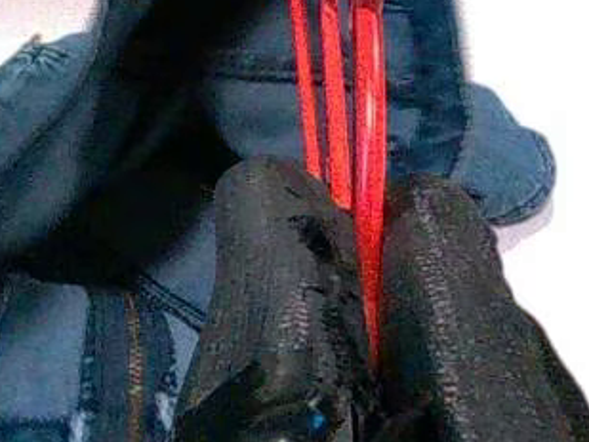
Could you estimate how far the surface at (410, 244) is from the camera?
7.8 cm
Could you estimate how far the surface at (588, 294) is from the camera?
31.7 cm
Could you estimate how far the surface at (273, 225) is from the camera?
7.5 cm
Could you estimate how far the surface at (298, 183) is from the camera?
8.4 cm
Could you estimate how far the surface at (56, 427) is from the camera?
27.2 cm
